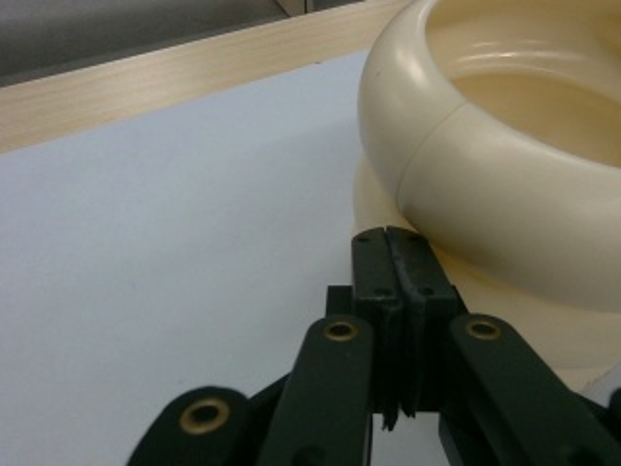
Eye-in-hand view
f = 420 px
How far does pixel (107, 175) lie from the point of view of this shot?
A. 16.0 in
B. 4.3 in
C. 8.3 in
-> C. 8.3 in
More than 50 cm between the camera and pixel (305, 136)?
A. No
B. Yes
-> A. No
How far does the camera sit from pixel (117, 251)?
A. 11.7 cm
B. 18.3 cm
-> B. 18.3 cm
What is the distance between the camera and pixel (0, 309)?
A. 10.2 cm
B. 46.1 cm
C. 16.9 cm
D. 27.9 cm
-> C. 16.9 cm
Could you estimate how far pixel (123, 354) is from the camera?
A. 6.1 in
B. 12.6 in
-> A. 6.1 in
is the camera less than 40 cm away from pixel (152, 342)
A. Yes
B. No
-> A. Yes
